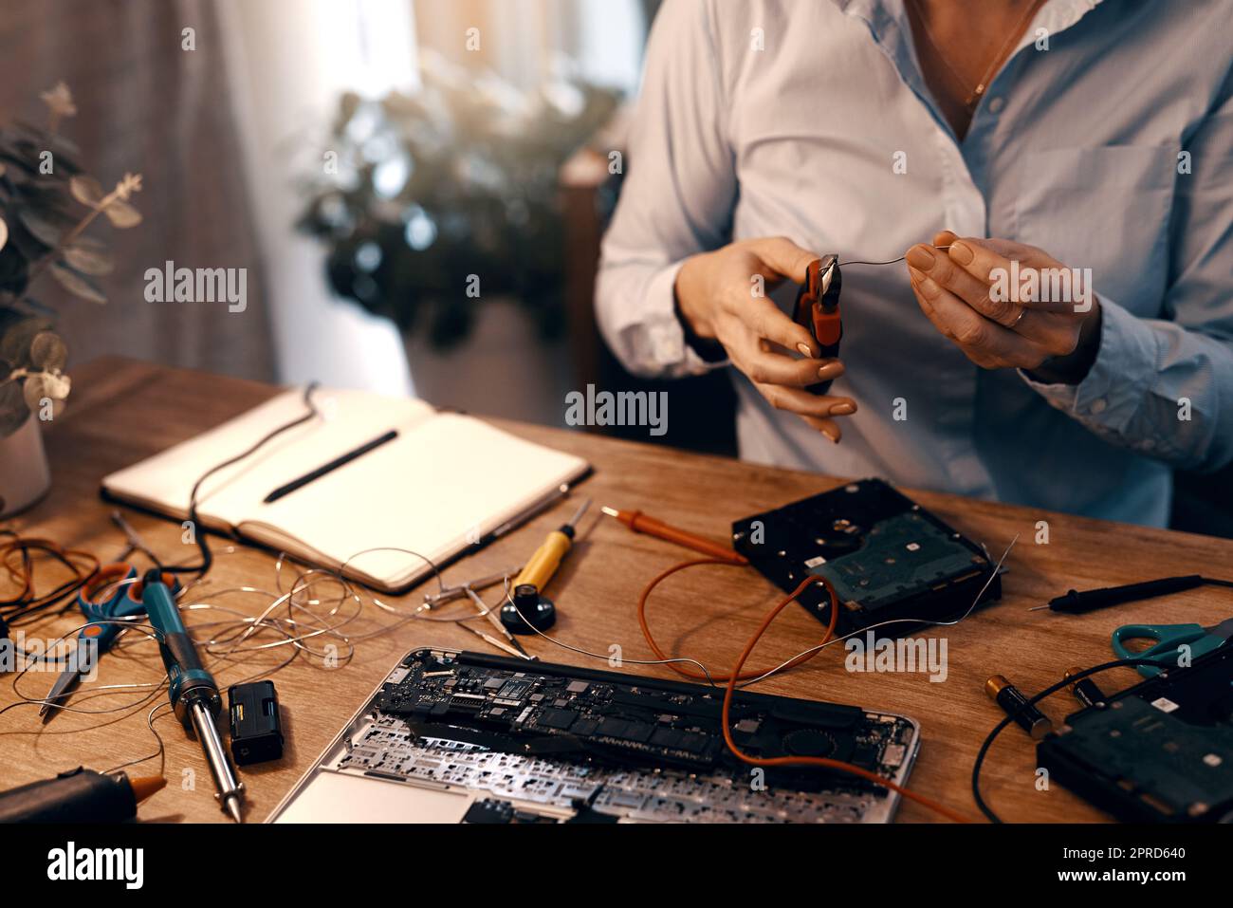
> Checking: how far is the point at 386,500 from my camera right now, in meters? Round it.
1.17 meters
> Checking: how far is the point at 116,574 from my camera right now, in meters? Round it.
1.12 meters
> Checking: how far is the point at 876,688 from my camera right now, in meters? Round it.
0.96 meters
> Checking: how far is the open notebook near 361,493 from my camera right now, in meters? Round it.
1.18 meters
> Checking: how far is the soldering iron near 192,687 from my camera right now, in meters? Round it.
0.97 meters
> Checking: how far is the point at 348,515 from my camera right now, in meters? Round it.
1.16 meters
